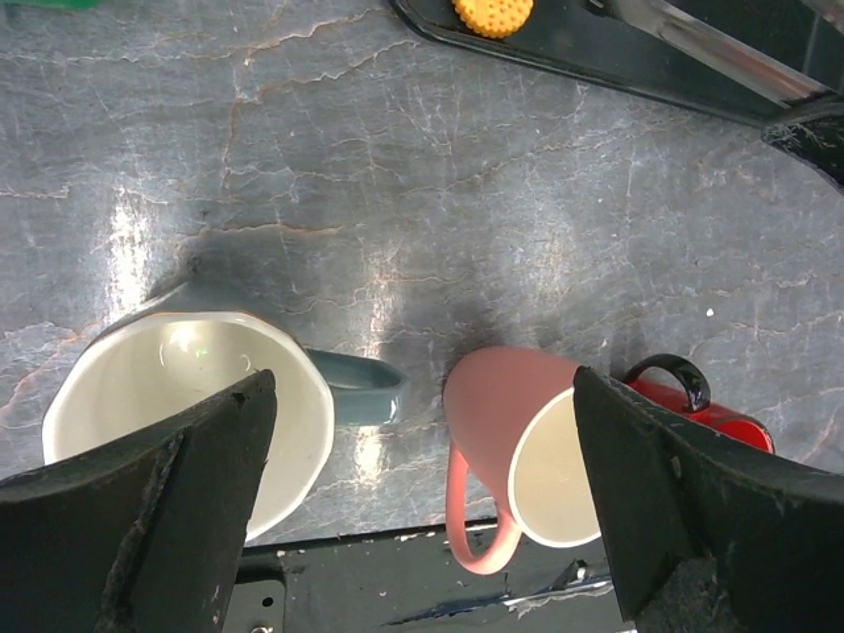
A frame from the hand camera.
Q1. Which side of the red mug near (695,405), left or right from the camera's view, is nearer to the pink mug near (508,402) for a hand to reach in?
A1. left

Q2. Relative to the gripper, which way, left or right in the camera view, is the red mug near (695,405)'s sideways misalignment?
A2. right

